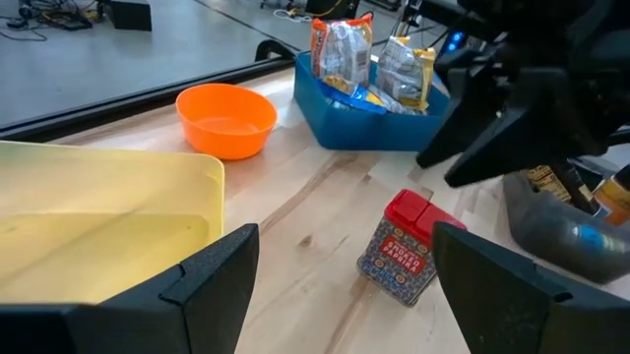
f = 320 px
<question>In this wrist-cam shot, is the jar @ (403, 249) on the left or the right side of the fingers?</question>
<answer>right</answer>
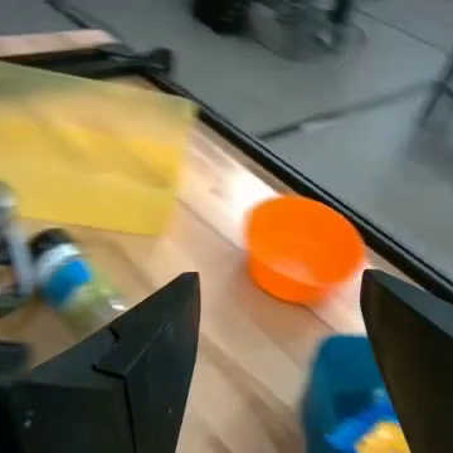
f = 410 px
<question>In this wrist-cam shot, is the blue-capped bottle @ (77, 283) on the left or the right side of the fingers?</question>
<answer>left</answer>
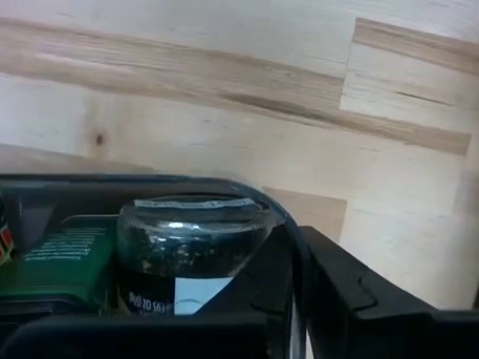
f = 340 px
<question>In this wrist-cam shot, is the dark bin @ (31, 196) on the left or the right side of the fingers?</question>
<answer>left</answer>
